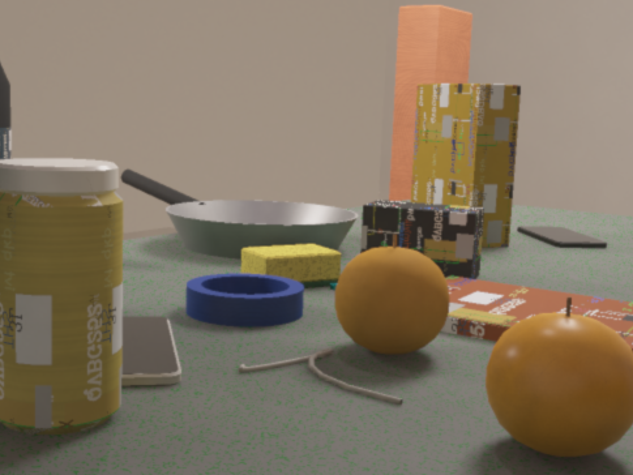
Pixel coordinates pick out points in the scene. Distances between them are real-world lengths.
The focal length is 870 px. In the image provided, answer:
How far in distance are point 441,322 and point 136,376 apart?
0.722ft

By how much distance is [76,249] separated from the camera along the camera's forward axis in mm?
441

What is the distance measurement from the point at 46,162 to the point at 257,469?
196 millimetres

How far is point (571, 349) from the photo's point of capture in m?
0.437

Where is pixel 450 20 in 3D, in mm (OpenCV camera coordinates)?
(337, -546, 2192)

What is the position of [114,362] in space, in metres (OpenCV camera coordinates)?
(-0.111, 0.068, 0.471)

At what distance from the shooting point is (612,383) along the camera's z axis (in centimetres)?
43.2

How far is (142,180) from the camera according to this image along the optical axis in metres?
1.230

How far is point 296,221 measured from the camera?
118.0cm

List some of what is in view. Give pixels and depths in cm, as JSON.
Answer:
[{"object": "box", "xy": [467, 150], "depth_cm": 114.1}, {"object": "pan", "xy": [246, 235], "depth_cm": 97.6}, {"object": "phone", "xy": [561, 236], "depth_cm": 123.4}]

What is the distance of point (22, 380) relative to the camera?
1.464 ft

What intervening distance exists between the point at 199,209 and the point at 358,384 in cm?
62.7

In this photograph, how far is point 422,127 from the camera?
1.239 meters

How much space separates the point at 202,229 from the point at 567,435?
2.034 ft

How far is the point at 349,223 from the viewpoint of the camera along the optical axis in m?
1.038
